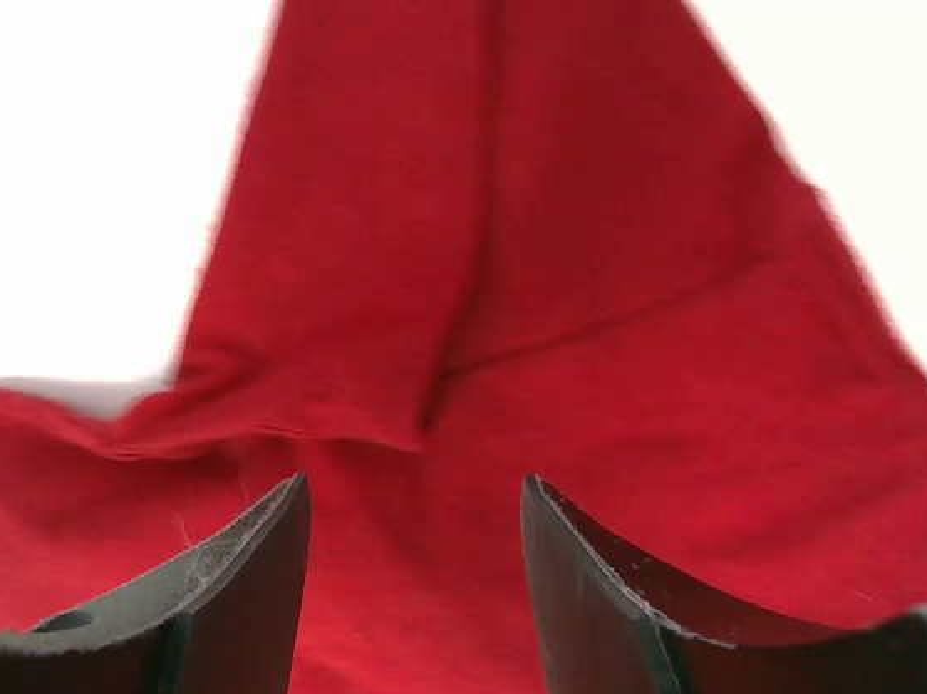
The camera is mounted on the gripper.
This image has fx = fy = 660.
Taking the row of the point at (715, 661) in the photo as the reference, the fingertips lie above it.
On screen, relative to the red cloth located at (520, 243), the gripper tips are lower.
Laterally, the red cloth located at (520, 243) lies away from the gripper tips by 2.7 centimetres to the right.
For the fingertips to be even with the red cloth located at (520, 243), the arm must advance 5.9 centimetres.
